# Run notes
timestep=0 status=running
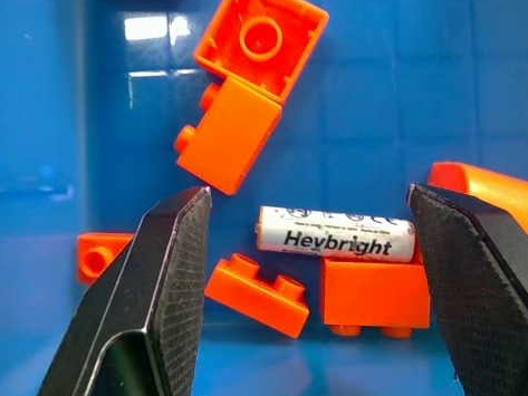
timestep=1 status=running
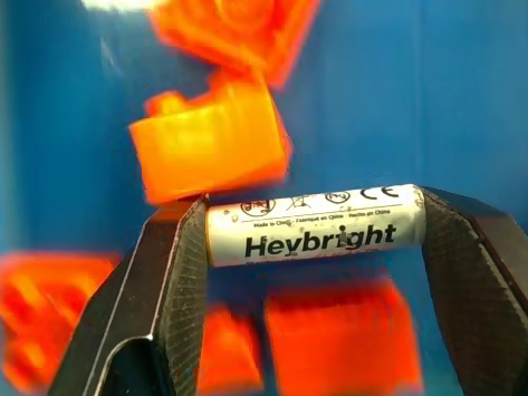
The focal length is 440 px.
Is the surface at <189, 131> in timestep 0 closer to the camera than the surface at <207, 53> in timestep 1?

nope

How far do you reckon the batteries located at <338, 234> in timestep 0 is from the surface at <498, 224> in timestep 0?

about 0.062 m

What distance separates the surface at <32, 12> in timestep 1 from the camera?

about 0.104 m

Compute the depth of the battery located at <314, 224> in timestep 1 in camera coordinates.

about 0.096 m

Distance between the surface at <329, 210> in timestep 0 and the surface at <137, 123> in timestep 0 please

about 0.071 m

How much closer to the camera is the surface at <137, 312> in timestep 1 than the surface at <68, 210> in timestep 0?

0.070 m

